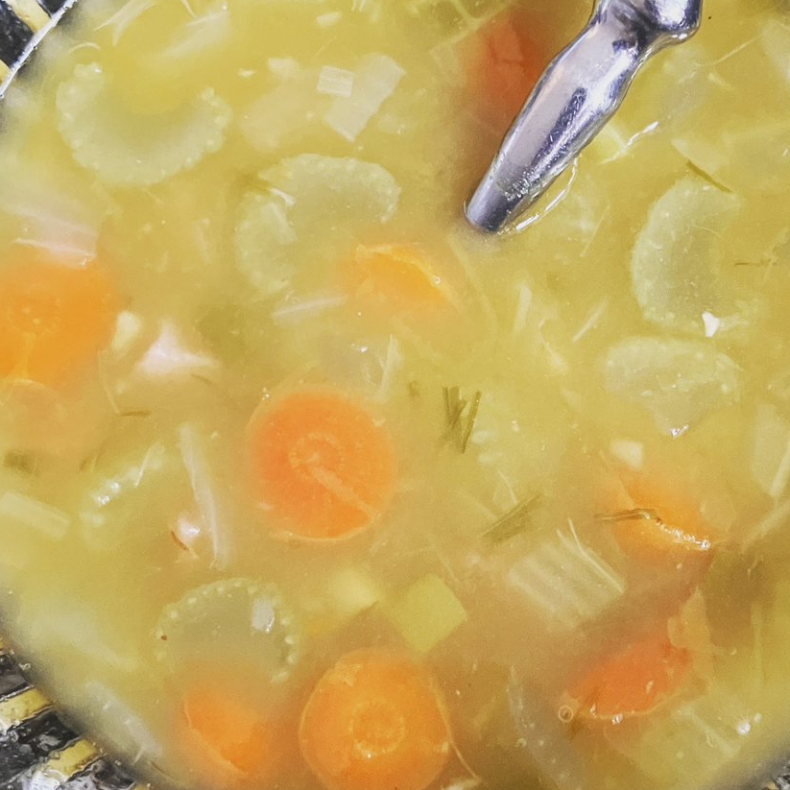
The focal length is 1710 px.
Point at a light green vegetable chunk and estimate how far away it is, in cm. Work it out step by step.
Pixel: (133, 132)
Edge pixels: (59, 118), (221, 146)
Span in the image = √((221 - 59)² + (146 - 118)²) = 164 px
True span ≈ 2.3 cm
Depth = focal length · true span / span in the image = 1710 · 2.3 / 164 = 24.0 cm
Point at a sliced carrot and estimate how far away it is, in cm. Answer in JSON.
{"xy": [374, 729], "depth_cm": 22.3}
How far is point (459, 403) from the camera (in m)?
0.230
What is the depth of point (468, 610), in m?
0.227
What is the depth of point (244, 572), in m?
0.227
